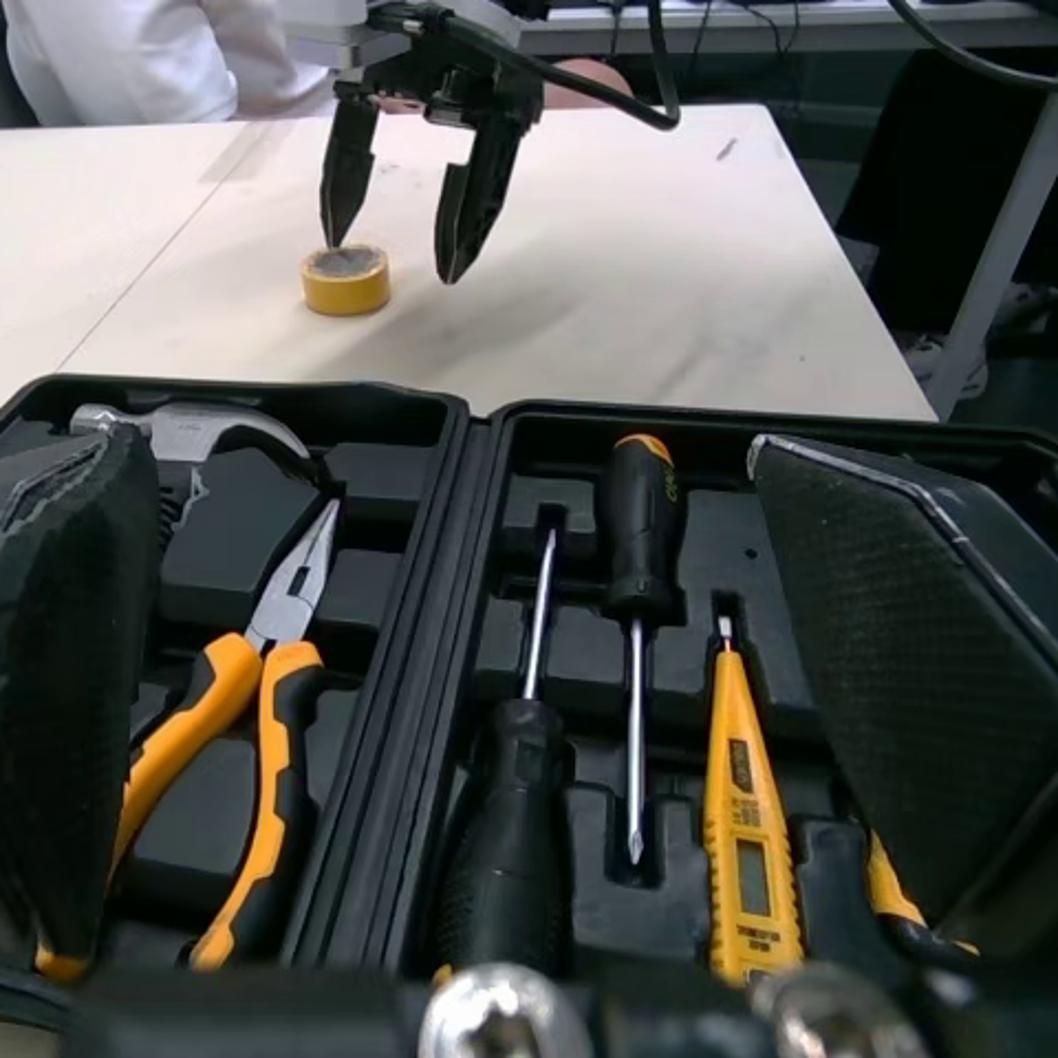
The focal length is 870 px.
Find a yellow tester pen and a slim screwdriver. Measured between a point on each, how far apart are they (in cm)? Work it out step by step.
Yellow tester pen: at (743, 821), depth ≈ 18.9 cm
Slim screwdriver: at (640, 501), depth ≈ 26.5 cm
Difference across the image ≈ 7.3 cm
Depth difference = 26.5 − 18.9 = 7.6 cm
Straight-line distance = √(difference across the image² + depth difference²) = √(7.3² + 7.6²) = 10.5 cm
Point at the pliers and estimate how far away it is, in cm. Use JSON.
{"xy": [274, 660], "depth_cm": 22.8}
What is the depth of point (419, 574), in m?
0.25
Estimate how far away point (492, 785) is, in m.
0.20
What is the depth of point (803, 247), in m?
0.46
